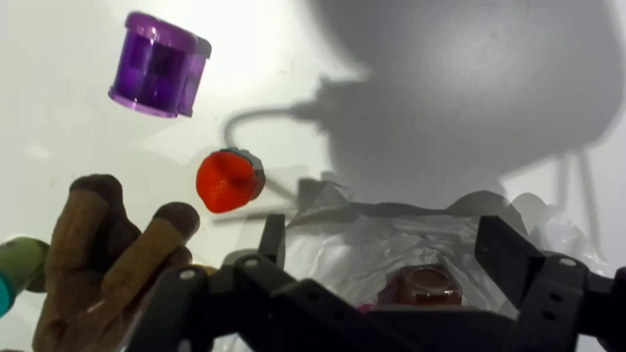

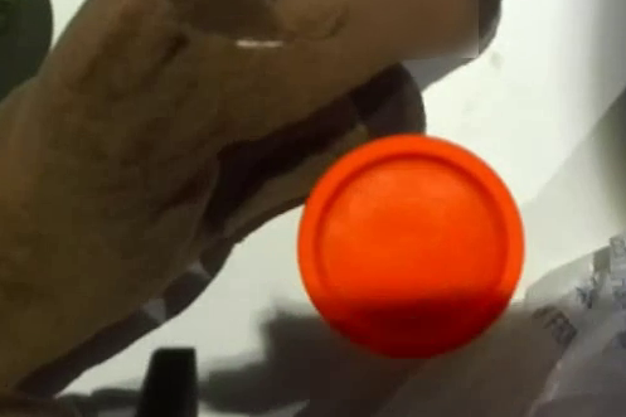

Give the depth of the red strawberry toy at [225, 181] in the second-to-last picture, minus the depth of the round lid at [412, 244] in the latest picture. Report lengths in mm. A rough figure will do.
52 mm
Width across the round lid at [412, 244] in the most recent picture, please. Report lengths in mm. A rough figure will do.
51 mm
